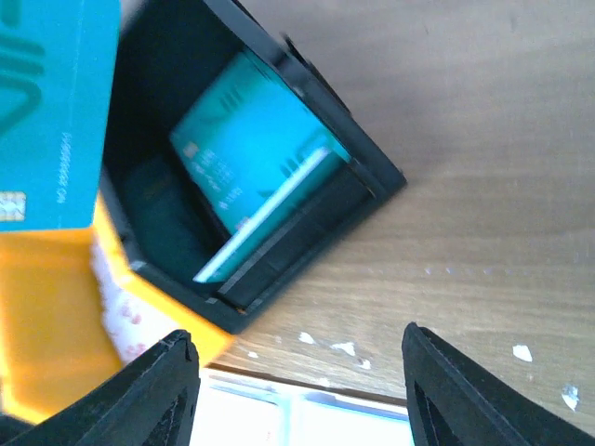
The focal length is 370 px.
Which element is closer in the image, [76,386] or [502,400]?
[502,400]

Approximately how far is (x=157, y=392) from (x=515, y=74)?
20.0 cm

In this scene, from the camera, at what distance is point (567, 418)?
14.3cm

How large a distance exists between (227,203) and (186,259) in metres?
0.056

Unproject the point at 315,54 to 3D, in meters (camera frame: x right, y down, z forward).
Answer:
(0.011, -0.112, 0.238)

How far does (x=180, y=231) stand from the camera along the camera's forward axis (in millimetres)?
210

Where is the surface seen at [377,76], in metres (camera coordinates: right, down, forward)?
(0.046, -0.087, 0.213)

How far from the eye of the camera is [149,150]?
24.9 centimetres

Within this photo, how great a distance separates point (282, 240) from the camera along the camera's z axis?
17.5cm

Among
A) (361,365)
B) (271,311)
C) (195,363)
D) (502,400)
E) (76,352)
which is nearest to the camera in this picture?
(502,400)

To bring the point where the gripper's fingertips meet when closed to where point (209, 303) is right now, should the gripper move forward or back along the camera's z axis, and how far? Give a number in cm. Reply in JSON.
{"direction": "forward", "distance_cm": 8.9}

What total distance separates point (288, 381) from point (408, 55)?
0.648ft

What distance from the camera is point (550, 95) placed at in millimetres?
166

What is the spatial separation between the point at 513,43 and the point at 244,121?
0.158 metres

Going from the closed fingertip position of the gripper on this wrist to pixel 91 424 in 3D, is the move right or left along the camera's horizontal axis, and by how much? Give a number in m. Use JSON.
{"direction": "left", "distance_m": 0.032}

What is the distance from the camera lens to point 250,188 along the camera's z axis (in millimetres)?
231

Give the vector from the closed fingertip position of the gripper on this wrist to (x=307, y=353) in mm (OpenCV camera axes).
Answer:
(4, 39, 108)

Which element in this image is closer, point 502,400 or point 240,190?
point 502,400

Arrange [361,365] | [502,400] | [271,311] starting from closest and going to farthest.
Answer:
[502,400]
[361,365]
[271,311]

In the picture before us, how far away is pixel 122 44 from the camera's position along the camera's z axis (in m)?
0.220

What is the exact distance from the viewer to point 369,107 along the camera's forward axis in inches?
8.34

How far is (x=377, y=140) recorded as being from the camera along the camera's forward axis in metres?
0.205

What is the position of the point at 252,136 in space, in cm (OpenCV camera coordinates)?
(-3.0, -5.8, 23.8)

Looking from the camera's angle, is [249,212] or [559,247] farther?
[249,212]

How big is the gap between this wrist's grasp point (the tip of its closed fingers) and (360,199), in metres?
0.096

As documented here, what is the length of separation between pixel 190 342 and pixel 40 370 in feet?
0.614

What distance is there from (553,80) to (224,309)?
0.193 metres
